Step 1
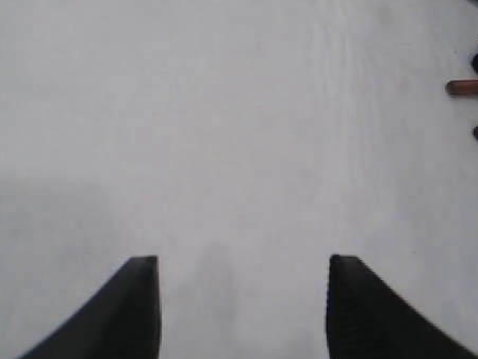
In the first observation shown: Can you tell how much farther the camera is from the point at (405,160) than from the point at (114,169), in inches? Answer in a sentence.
Depth-wise, the point at (405,160) exceeds the point at (114,169) by 3.9 inches.

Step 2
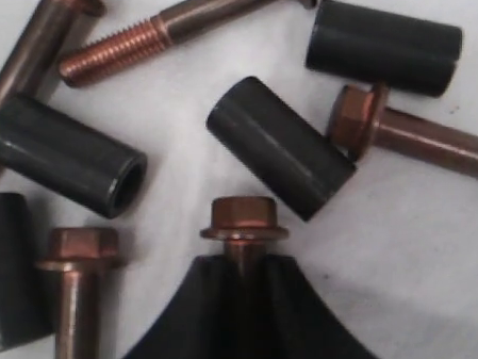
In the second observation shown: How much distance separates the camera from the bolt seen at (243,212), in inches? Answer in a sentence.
The camera sees the bolt seen at (243,212) at a depth of 4.3 inches.

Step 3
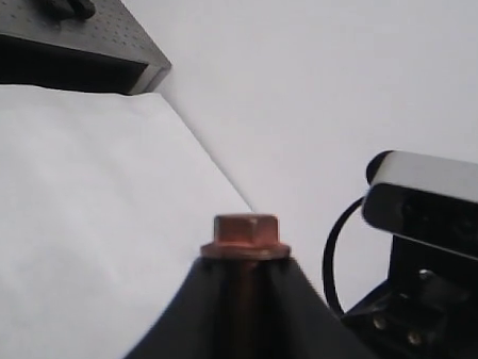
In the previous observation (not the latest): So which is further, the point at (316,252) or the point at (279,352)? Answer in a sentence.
Between the point at (279,352) and the point at (316,252), the one that lies farther from the camera is the point at (316,252).

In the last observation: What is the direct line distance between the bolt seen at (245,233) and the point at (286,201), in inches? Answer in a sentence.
The 3D distance between the bolt seen at (245,233) and the point at (286,201) comes to 31.3 inches.

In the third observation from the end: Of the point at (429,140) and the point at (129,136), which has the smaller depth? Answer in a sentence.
The nearer to the camera, of the point at (429,140) and the point at (129,136), is the point at (129,136).

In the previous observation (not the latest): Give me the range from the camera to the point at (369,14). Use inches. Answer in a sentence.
The point at (369,14) sits 4.8 inches from the camera.

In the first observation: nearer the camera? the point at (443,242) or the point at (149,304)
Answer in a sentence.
For the point at (443,242) versus the point at (149,304), closer to the camera is the point at (149,304).

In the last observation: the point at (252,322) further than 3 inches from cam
Yes.

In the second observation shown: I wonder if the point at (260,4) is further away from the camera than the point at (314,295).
Yes.

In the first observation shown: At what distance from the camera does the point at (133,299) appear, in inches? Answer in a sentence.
The distance from the camera to the point at (133,299) is 3.8 inches.

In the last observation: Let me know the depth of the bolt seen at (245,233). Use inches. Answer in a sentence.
Measured from the camera, the bolt seen at (245,233) is 4.3 inches away.

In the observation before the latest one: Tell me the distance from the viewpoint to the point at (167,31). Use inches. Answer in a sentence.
The distance from the camera to the point at (167,31) is 5.2 inches.

